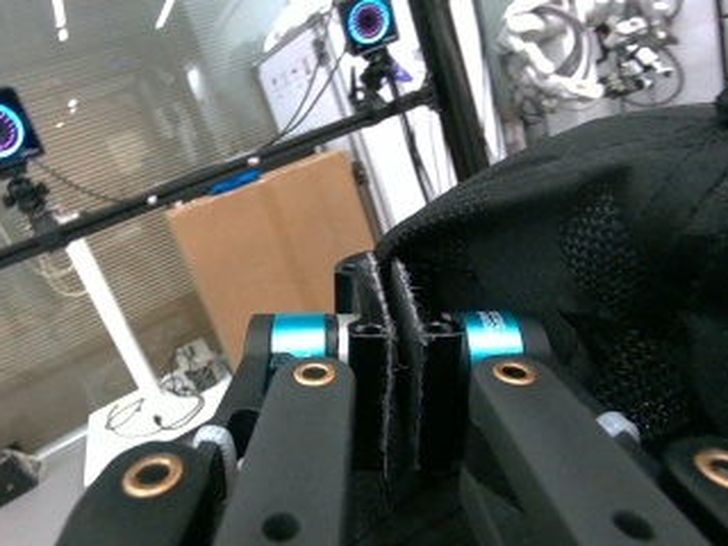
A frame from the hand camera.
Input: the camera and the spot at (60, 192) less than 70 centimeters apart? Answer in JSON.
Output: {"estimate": false}
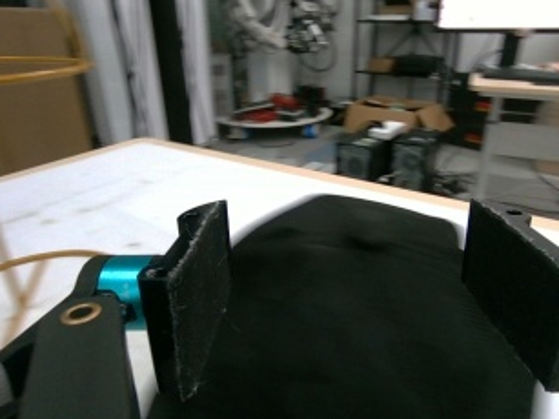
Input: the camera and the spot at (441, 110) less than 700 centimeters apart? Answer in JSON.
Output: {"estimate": true}
